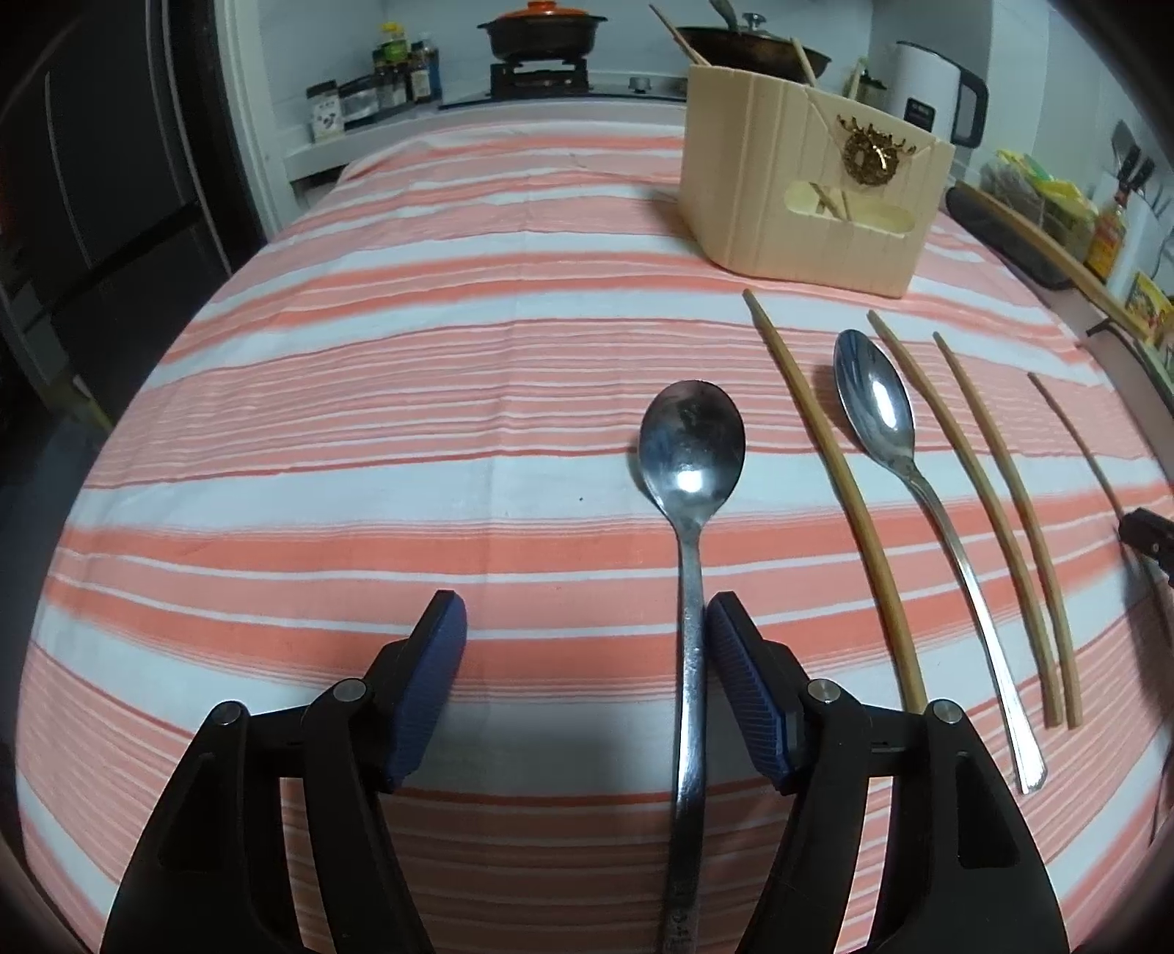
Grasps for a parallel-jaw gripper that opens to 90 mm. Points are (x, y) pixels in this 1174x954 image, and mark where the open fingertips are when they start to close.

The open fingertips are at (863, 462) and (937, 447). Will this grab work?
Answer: No

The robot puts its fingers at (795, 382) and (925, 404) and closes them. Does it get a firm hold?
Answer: Yes

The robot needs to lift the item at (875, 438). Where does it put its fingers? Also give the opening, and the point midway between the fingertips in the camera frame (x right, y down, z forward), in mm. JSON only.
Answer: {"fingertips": [[813, 397], [918, 407]], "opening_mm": 60, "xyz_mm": [122, -36, 163]}

